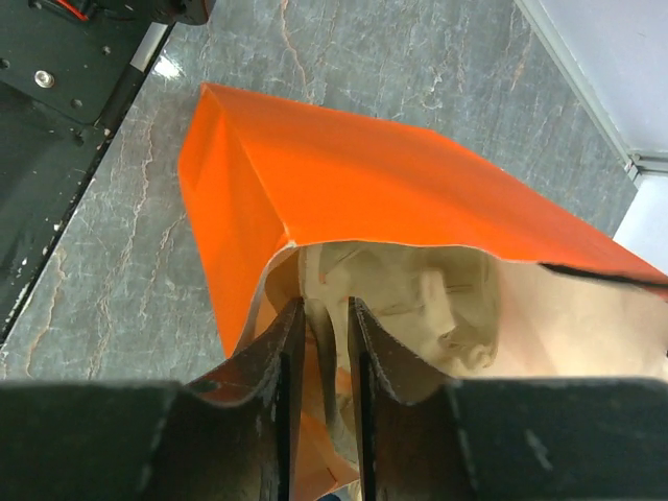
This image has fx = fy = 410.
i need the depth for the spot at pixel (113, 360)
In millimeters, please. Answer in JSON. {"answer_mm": 329}
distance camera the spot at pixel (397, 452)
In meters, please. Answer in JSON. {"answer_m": 0.060}
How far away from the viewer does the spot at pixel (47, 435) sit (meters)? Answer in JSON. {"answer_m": 0.032}
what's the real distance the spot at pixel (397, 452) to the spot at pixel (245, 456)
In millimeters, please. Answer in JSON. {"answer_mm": 22}
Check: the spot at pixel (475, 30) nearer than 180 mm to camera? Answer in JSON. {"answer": false}
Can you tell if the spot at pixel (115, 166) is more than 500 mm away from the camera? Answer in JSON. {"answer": false}
